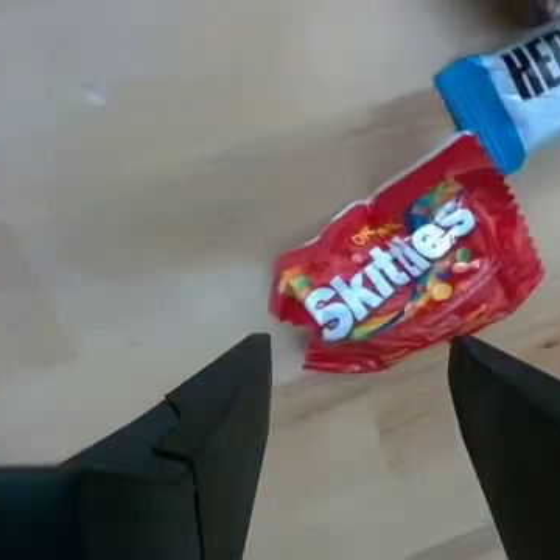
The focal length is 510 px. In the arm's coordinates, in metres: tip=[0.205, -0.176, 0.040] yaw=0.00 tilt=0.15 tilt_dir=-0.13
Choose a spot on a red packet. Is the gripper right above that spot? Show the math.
Red packet: pixel (417, 269)
Going straight down, the gripper lands at: (353, 311)
Offset right in the picture ≈ 0.019 m
Offset up in the picture ≈ 0.008 m
Picture right, in the arm's axes = (cos(yaw), sin(yaw)) = (cos(0.00), sin(0.00)) = (1.000, 0.000)
Picture up, in the arm's axes = (-sin(yaw), cos(yaw)) = (0.000, 1.000)
Move = offset right × picture right + offset up × picture up = 0.019 × (1.000, 0.000) + 0.008 × (0.000, 1.000) = (0.019, 0.008) m
Goal = tip + move = (0.205, -0.176) + (0.019, 0.008) = (0.224, -0.168) m
Distance to move = √(0.019² + 0.008²) = 0.021 m
Lined up (within 0.02 m)? 0.021 ≥ 0.02, so no
